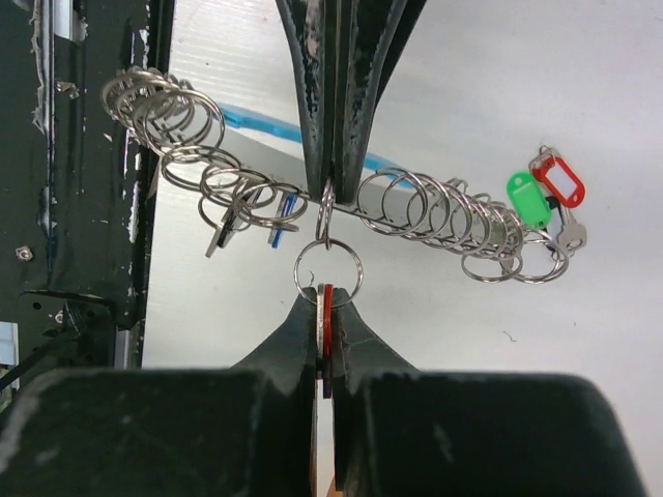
(1) If an object sitting exactly at the photo's centre swapped places with the silver key at pixel [572, 238], which way would that object move, right or left?
Solution: Right.
(2) To move the silver key at pixel [572, 238] farther from the frame's centre, would a left or right pan of the camera help?
Solution: Left.
